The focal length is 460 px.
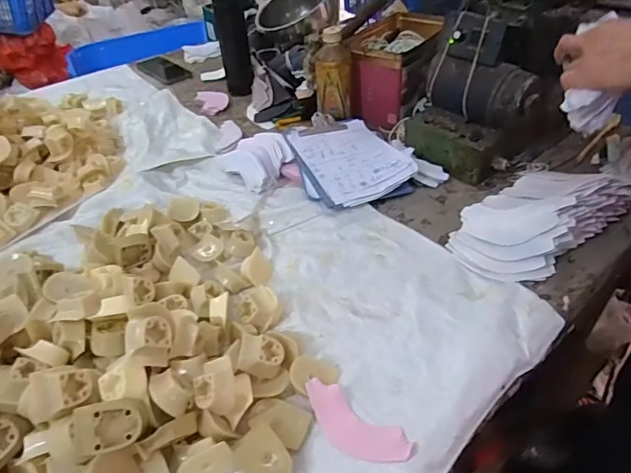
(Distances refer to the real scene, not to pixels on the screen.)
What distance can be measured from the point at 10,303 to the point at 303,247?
349mm

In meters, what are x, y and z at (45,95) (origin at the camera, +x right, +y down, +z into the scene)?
(-0.639, -0.335, 1.087)

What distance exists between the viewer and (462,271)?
0.590 metres

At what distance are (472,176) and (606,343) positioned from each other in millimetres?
469

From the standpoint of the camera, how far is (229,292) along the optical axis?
574 millimetres

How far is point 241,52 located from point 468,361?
2.673 ft

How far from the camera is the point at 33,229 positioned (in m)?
0.710

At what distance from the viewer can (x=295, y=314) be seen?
55.1 cm

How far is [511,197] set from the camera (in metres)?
0.632

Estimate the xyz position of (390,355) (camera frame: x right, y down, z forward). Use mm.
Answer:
(83, 131, 507)

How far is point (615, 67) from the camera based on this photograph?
483mm

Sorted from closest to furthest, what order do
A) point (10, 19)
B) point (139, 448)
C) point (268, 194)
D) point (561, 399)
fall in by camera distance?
point (139, 448), point (268, 194), point (561, 399), point (10, 19)

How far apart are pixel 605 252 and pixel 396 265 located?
0.269 m

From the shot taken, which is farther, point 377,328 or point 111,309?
point 377,328

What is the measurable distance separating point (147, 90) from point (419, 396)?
931 millimetres

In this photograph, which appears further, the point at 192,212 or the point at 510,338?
the point at 192,212

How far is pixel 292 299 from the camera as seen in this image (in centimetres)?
57.0

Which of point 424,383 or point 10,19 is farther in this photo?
point 10,19

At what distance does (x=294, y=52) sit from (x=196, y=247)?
57.7cm

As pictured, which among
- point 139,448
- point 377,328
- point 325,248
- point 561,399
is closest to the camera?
point 139,448

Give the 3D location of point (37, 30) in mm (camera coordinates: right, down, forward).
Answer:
(-1291, -959, 2128)

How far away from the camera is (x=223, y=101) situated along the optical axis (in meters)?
1.002

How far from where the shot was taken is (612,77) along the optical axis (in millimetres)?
489
